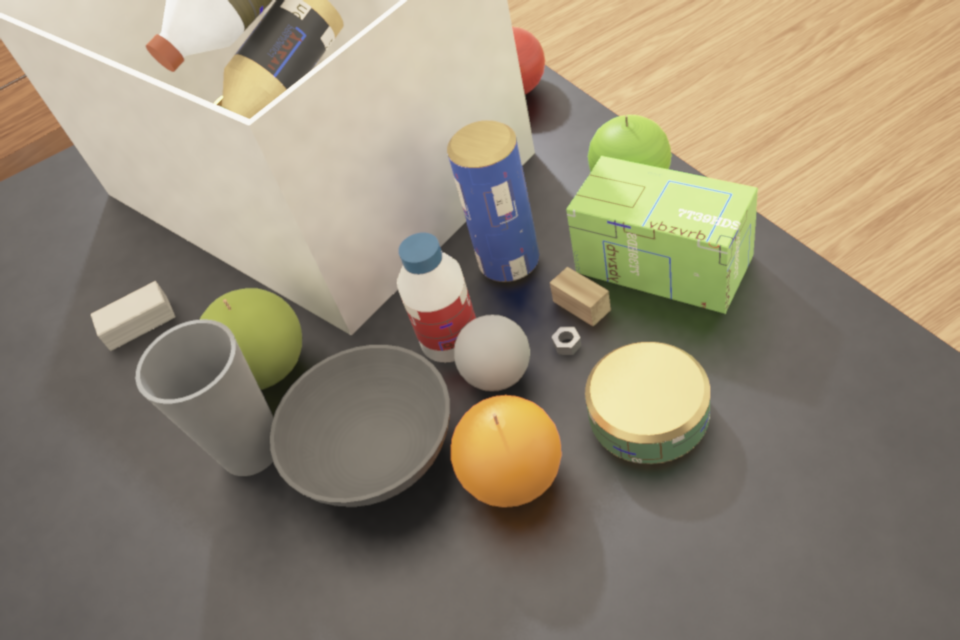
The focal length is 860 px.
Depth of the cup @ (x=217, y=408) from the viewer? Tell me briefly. Around 57.6 cm.
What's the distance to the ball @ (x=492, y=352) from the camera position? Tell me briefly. Roughly 61.5 cm from the viewpoint.
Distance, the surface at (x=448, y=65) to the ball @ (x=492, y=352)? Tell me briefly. roughly 23.8 cm
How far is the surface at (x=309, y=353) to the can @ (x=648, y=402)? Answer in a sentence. My estimate is 29.2 cm.
